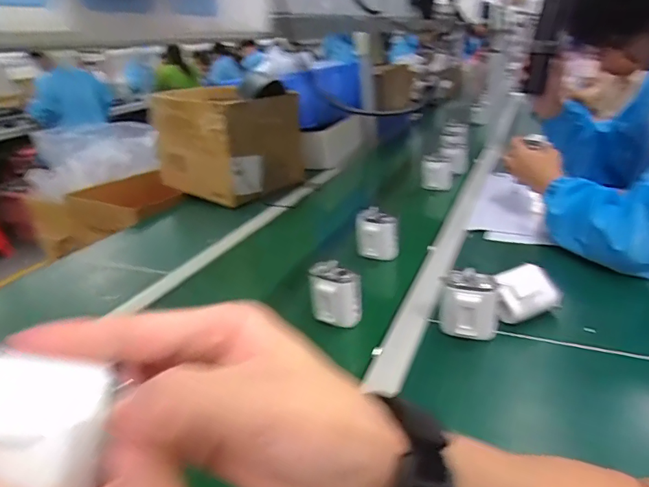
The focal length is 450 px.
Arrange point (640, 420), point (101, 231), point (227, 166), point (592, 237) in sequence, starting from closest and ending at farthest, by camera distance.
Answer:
1. point (640, 420)
2. point (592, 237)
3. point (227, 166)
4. point (101, 231)

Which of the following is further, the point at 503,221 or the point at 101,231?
the point at 101,231

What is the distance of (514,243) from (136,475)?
82.6 centimetres

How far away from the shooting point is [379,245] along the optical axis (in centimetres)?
82.3

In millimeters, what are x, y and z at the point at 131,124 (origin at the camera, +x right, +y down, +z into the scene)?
(-687, -423, 1590)

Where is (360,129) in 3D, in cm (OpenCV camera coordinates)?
(12.5, -39.6, 155.6)

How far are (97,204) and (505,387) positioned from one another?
107.5 cm

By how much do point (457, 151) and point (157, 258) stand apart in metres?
0.856

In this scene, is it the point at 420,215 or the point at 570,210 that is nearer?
the point at 570,210

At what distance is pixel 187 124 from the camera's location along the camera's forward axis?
1148 millimetres

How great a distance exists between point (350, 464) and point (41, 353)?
0.397 feet

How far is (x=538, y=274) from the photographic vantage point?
0.628 metres

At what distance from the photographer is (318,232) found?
1.105m

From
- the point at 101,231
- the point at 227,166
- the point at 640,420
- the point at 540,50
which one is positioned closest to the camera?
the point at 640,420

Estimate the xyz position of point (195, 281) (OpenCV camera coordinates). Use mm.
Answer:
(-252, 74, 875)

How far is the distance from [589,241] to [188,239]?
0.928 metres

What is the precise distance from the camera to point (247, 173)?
3.725 ft

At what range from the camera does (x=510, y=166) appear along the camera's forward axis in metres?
0.970

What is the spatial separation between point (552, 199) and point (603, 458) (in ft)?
1.443

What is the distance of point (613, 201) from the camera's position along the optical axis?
0.710m

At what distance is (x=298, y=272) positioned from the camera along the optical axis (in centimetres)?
100.1

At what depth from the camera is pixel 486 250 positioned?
857mm
